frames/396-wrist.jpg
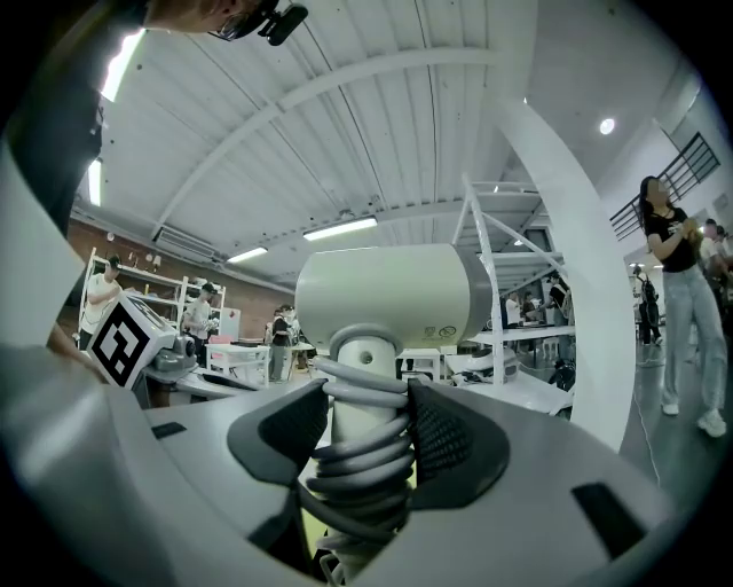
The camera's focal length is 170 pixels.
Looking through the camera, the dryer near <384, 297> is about 0.10m away.
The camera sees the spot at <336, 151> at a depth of 1.55m.
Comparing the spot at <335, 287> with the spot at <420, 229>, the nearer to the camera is the spot at <335, 287>.
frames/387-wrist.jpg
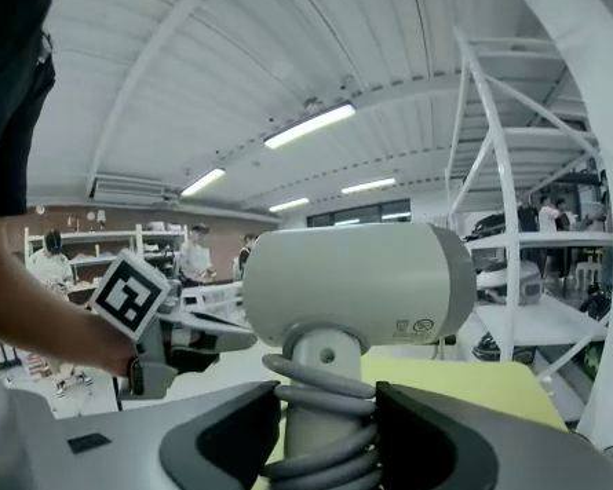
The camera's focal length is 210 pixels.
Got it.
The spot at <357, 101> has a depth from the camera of 2.26m.
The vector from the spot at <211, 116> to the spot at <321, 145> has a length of 1.73m.
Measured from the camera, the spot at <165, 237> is 4.08m away.
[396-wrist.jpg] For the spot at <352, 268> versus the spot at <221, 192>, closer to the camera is the spot at <352, 268>.
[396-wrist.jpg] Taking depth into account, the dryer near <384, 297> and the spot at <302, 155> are 2.24m apart.
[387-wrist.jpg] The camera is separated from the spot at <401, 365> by 0.49m.
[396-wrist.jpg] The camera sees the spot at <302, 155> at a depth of 1.55m.
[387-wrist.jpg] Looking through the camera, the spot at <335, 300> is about 0.09m away.
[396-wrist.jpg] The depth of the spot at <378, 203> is 2.39m.
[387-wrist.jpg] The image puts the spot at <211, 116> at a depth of 2.41m.
